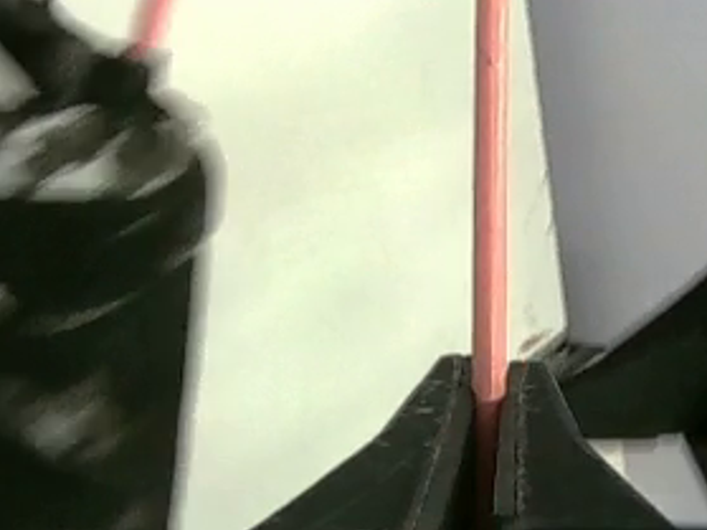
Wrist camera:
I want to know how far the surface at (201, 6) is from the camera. Roughly 507 millimeters from the viewpoint.
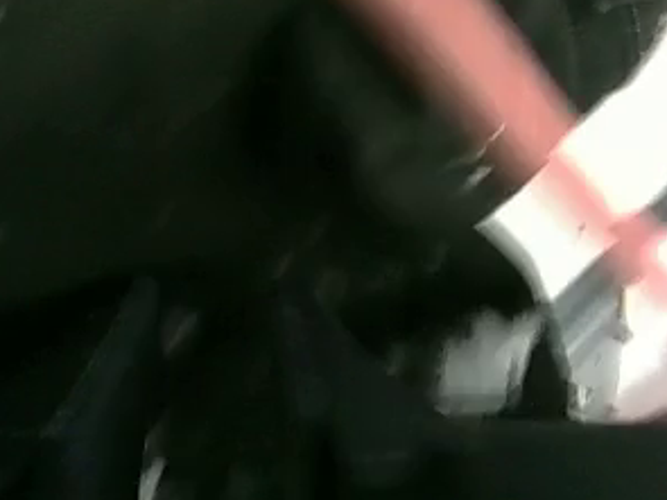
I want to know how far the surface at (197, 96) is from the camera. Roughly 144 millimeters from the viewpoint.
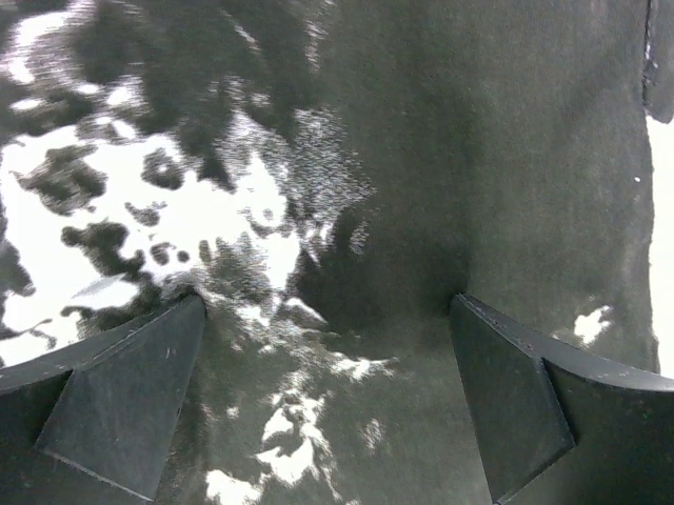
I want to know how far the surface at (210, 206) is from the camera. Roughly 143 millimeters from the viewpoint.
